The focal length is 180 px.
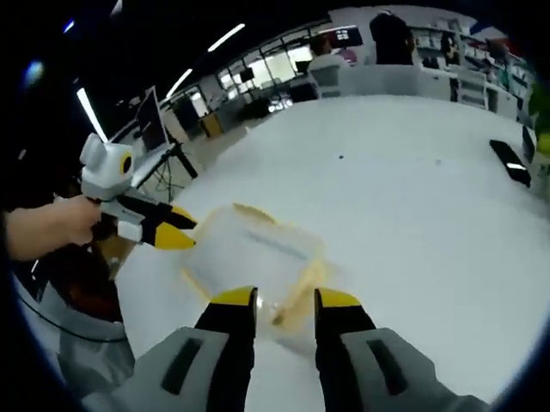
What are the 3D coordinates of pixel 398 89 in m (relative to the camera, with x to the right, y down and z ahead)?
(0.553, -0.573, 0.599)

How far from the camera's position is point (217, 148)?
375.6 centimetres

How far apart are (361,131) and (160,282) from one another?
58.8cm

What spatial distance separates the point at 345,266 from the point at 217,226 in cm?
25.0

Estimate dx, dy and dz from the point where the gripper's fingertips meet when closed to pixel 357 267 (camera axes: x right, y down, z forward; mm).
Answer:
(74, 11, 60)

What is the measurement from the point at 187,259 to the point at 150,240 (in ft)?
0.511

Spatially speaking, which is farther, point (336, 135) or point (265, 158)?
point (265, 158)

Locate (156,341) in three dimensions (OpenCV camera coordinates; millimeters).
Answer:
(-210, 221, 187)

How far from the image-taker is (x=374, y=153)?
33.0cm

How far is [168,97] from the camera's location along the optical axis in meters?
4.260

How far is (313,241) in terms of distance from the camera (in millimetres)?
239

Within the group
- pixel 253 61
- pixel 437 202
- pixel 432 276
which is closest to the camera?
pixel 432 276

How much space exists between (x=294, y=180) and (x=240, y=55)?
6.149 m

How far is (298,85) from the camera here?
3726mm

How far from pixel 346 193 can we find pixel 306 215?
74 mm

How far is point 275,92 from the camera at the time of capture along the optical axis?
4468 millimetres

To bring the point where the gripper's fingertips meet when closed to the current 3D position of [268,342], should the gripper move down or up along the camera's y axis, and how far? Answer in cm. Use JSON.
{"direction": "down", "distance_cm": 9.1}

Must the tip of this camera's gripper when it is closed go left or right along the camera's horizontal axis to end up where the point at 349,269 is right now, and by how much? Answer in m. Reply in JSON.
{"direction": "right", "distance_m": 0.065}

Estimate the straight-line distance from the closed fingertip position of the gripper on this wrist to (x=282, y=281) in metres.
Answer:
0.091

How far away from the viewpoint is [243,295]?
9.4 cm

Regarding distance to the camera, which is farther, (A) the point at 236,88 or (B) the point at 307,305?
(A) the point at 236,88

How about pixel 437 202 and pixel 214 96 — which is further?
pixel 214 96

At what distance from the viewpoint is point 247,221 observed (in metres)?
0.319

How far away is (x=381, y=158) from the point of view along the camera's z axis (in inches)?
12.16

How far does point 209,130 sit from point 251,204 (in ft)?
16.888

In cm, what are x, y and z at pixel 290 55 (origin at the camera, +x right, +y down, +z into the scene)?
(25.0, -469.1, 407.6)

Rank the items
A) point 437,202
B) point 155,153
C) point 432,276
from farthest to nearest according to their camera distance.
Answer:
point 155,153 > point 437,202 > point 432,276
